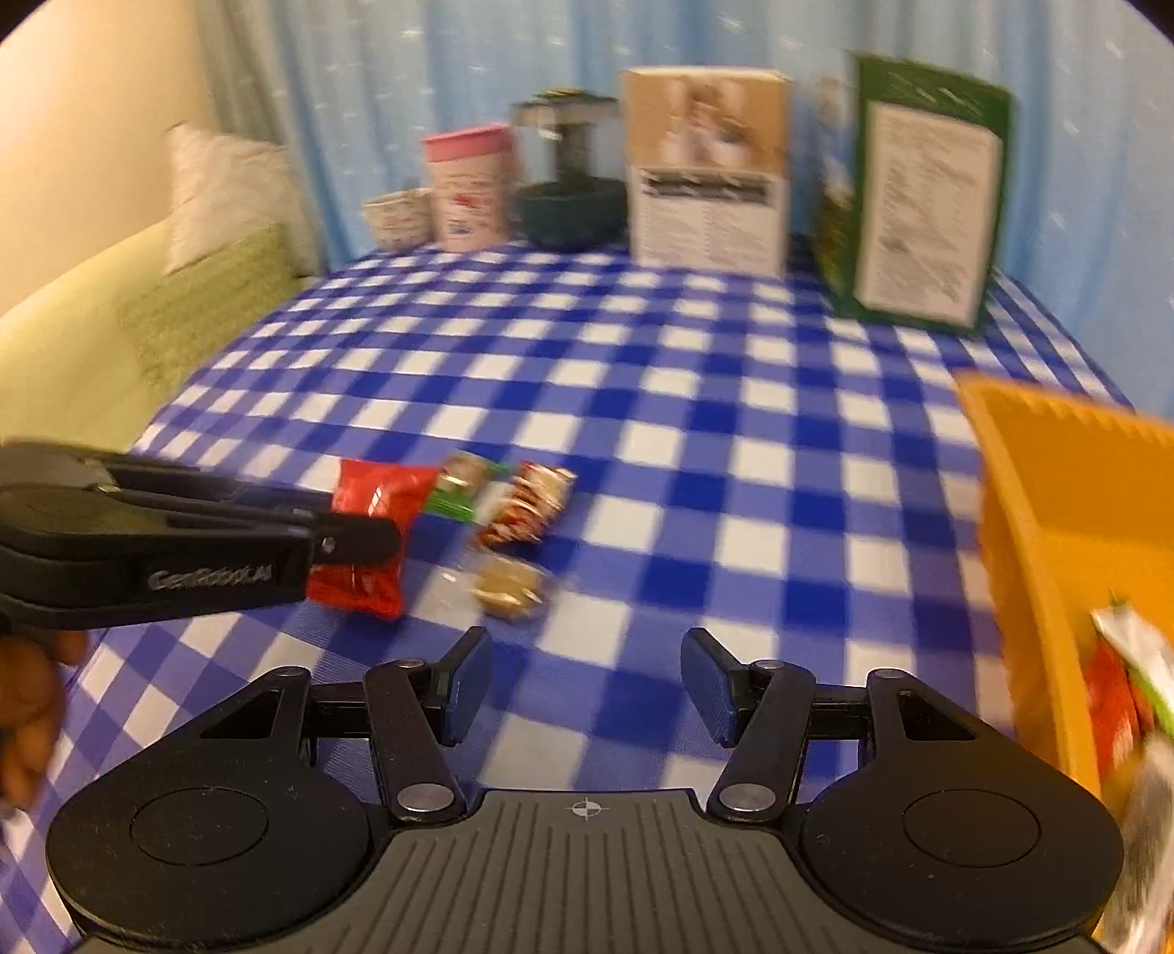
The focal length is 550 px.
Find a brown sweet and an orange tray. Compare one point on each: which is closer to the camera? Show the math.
Brown sweet: at (506, 580), depth ≈ 20.8 cm
Orange tray: at (1028, 528), depth ≈ 13.2 cm
Comparison: 13.2 < 20.8
Closer to the camera: orange tray
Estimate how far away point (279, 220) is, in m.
1.02
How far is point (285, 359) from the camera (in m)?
0.40
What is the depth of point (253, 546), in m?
0.11
